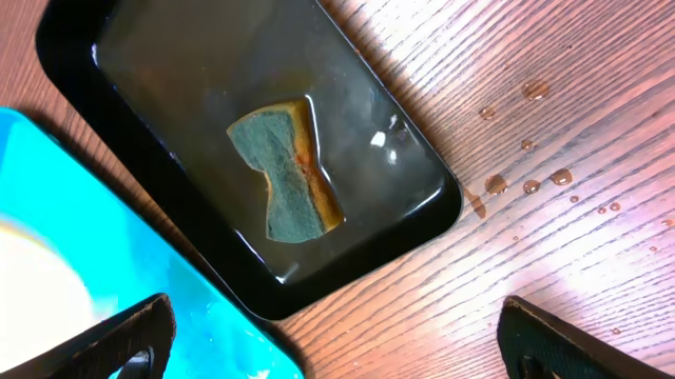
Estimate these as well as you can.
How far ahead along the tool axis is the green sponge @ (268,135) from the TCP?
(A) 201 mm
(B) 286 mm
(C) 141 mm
(C)
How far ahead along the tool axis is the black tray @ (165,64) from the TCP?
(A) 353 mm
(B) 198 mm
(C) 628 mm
(B)
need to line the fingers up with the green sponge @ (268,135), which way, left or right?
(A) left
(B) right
(A)
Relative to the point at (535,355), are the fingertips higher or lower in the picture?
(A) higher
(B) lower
(A)
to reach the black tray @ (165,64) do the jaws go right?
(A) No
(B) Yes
(A)
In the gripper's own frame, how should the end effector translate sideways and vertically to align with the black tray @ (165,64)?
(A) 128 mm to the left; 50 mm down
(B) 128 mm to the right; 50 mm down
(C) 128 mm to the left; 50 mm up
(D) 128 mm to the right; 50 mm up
(C)
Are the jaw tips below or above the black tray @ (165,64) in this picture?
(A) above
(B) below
(B)
